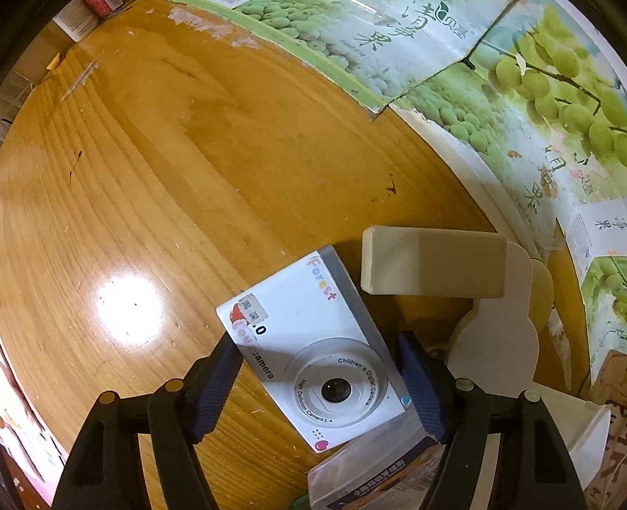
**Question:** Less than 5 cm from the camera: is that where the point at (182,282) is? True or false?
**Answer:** false

